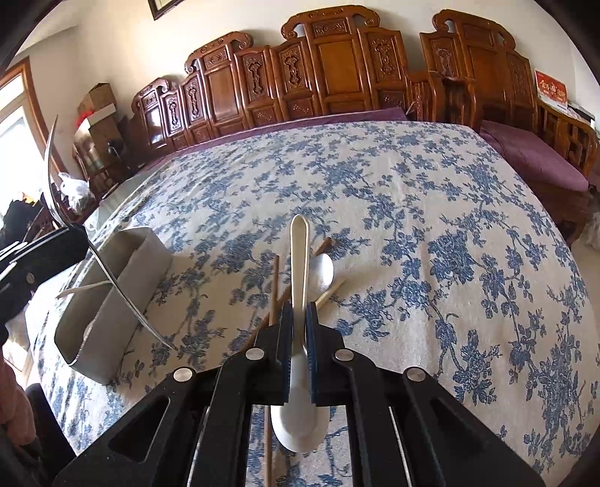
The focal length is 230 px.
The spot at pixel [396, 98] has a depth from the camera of 881 millimeters.
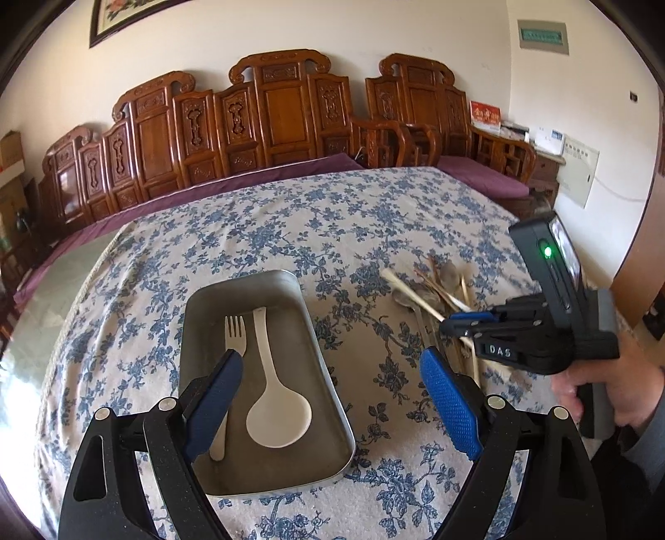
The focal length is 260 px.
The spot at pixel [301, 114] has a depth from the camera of 1090 millimeters.
